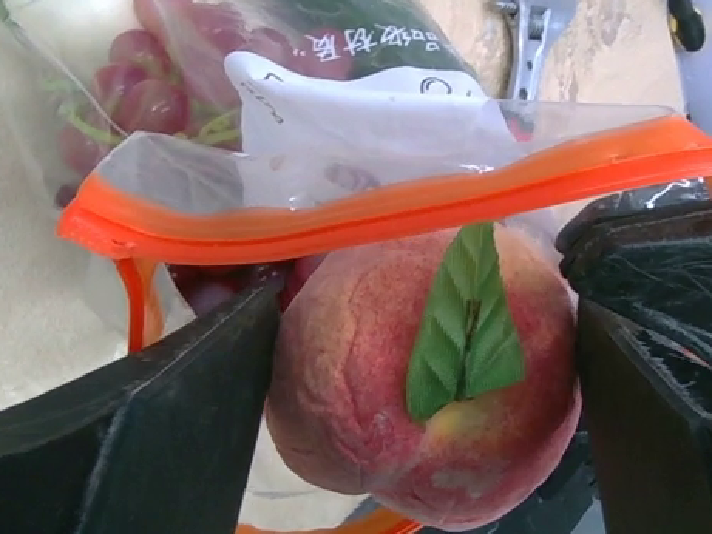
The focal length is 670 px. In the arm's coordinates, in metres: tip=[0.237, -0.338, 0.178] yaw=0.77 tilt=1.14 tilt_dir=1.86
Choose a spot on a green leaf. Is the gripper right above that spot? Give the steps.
Green leaf: at (465, 361)
Spot straight below the gripper: (425, 304)
Gap right in the image ≈ -0.017 m (as if seen from straight overhead; perspective puts the point's pixel right of the landing spot)
Gap up in the image ≈ -0.007 m
Image right, in the arm's axes = (cos(yaw), sin(yaw)) = (cos(0.77), sin(0.77)) = (0.718, 0.696)
Image up, in the arm's axes = (-sin(yaw), cos(yaw)) = (-0.696, 0.718)
Move = gap right * image right + gap up * image up = -0.017 * (0.718, 0.696) + (-0.007) * (-0.696, 0.718) = (-0.007, -0.017) m
Goal = tip + move = (0.237, -0.338) + (-0.007, -0.017) = (0.230, -0.355) m
Distance to move = sqrt((-0.007)^2 + (-0.017)^2) = 0.018 m
Lined up (within 0.02 m)? 0.018 < 0.02, so yes
